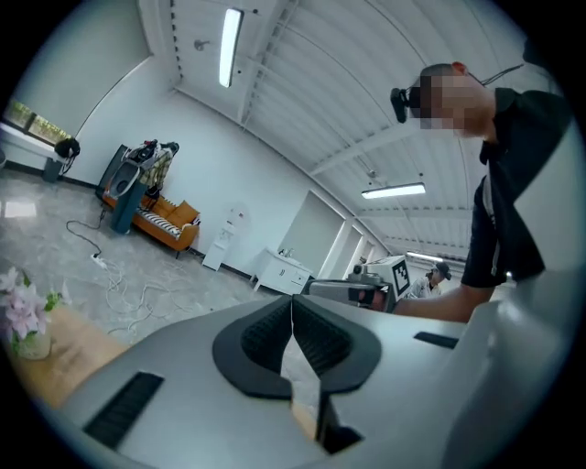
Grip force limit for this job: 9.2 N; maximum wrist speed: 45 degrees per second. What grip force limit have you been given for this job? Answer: My grip force limit for this job is 9.2 N.
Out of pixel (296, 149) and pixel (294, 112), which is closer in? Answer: pixel (294, 112)
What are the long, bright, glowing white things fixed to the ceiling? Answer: They are ceiling lights.
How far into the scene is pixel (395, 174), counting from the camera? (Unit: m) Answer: 1.96
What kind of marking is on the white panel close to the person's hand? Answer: It has a black-and-white square marker pattern, like a printed tag.
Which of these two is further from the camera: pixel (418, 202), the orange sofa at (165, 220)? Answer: pixel (418, 202)
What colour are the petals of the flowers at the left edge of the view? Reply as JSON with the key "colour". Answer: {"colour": "pink"}
